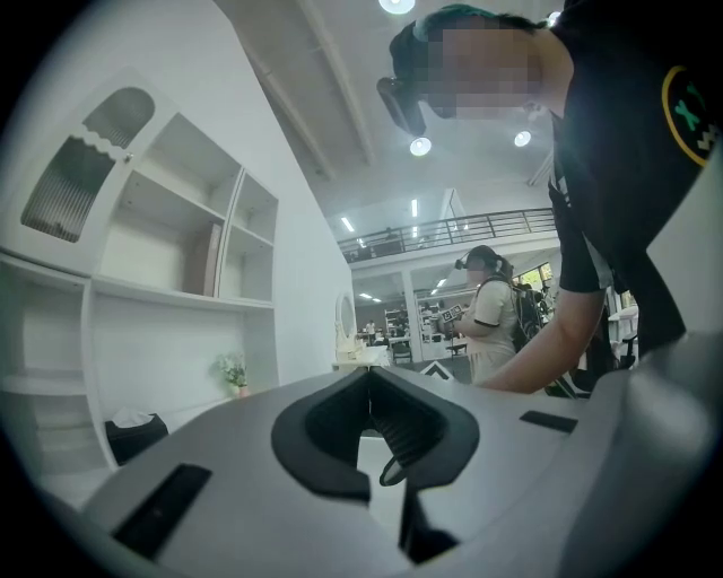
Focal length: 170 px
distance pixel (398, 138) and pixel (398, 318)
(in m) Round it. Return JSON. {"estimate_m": 5.5}
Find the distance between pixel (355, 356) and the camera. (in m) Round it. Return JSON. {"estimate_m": 1.8}
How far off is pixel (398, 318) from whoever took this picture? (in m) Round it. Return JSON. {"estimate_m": 5.2}
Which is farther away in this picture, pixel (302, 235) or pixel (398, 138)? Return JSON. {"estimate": "pixel (398, 138)"}
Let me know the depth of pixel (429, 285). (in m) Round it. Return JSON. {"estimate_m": 5.4}
